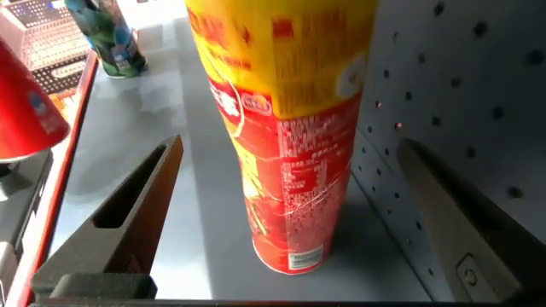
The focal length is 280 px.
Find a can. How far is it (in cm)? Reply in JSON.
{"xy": [99, 20], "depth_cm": 35.8}
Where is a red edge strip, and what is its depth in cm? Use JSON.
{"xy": [88, 77], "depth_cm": 44.7}
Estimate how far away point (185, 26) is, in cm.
56.1
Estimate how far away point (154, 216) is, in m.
0.093
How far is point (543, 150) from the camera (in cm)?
10.4
